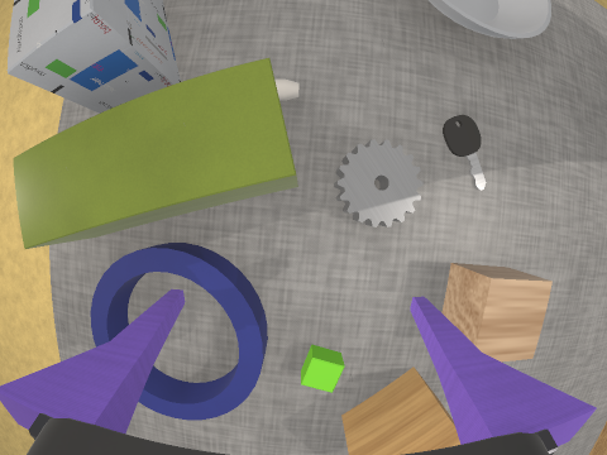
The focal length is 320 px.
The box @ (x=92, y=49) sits 3.4 inches from the camera.
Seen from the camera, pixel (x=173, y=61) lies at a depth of 6.0 inches.
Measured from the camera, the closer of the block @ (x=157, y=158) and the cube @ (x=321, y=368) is the block.
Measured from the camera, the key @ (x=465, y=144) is 6.2 inches away.
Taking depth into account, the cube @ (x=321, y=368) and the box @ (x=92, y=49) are 7.0 inches apart.
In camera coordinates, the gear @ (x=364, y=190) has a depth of 5.7 inches.
